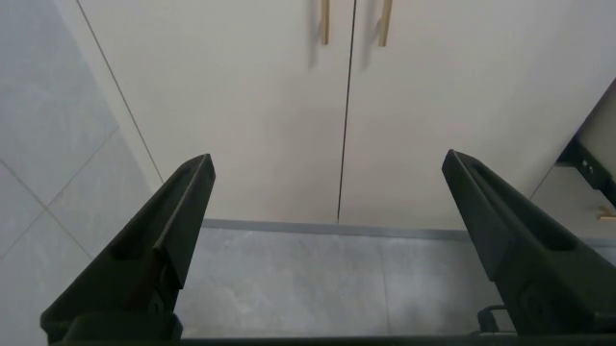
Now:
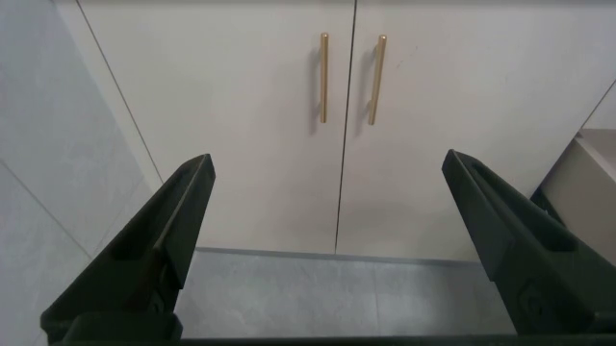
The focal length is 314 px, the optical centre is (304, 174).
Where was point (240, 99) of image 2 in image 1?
[225, 18]
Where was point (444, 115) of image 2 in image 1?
[467, 38]
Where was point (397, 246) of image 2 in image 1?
[406, 214]
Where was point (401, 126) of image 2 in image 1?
[416, 53]
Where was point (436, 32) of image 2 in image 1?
out of view
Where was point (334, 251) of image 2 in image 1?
[337, 221]
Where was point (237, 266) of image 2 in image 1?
[229, 241]
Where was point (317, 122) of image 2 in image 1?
[317, 50]
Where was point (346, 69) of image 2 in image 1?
out of view
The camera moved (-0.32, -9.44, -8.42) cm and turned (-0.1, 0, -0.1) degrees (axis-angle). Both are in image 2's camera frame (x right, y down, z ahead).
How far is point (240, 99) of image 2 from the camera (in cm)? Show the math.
Same point in image 1: (225, 18)
Lens distortion: small
Without the rotation = (225, 18) rotated by (0.1, 0, 0.1) degrees = (225, 17)
Parallax in y = 17 - 99 = -82 px
Pixels from centre = 17 - 174 = -157 px
Depth = (focal length · move down - pixels from centre · move ahead) / parallax = (314 · (-9.44) - (-157) · (-8.42)) / (-82) = (-2964.16 - 1321.94) / (-82) = -4286.1 / (-82) = 52.3 cm
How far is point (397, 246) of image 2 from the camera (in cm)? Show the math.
Same point in image 1: (406, 214)
Lens distortion: small
Without the rotation = (406, 214) rotated by (0.1, 0, 0.1) degrees = (406, 214)
Parallax in y = 214 - 246 = -32 px
Pixels from centre = 214 - 174 = 40 px
Depth = (focal length · move down - pixels from centre · move ahead) / parallax = (314 · (-9.44) - 40 · (-8.42)) / (-32) = (-2964.16 - (-336.8)) / (-32) = -2627.36 / (-32) = 82.1 cm
